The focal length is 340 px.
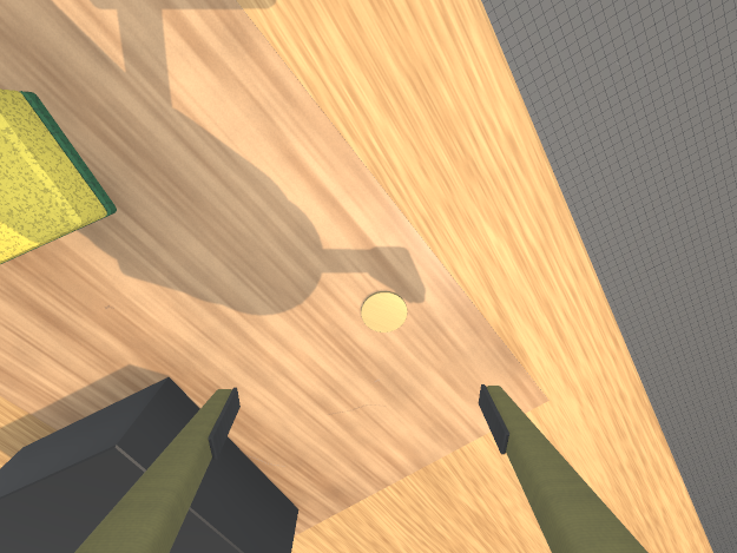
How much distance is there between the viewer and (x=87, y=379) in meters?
0.208

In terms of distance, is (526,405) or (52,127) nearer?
(52,127)

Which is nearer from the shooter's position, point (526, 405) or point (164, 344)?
point (164, 344)

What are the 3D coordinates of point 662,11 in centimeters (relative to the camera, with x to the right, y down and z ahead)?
(58.6, -52.9, 68.4)

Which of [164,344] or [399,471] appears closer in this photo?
[164,344]

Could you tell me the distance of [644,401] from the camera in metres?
0.221

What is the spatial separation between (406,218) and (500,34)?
0.748 meters

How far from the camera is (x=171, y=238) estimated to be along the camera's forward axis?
172 millimetres

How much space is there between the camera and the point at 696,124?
2.526ft

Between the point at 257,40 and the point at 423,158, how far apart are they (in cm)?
8.4

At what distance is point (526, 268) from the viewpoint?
18.2cm

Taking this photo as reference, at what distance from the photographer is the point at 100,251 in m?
0.175

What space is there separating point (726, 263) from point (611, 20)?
702mm

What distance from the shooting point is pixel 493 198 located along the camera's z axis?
0.546 feet

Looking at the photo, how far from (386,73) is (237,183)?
8.2 centimetres

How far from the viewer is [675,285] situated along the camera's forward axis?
937 mm

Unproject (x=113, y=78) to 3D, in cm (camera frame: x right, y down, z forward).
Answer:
(-10.6, -8.3, 14.3)
